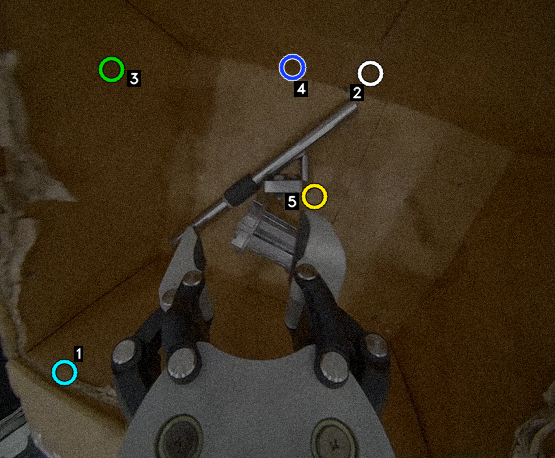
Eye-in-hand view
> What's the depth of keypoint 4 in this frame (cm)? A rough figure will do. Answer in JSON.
{"result_cm": 16}
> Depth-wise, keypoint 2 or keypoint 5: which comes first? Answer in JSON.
{"result": "keypoint 2"}
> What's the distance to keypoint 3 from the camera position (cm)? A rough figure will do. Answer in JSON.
{"result_cm": 13}
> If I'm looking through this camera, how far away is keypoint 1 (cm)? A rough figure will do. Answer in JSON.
{"result_cm": 13}
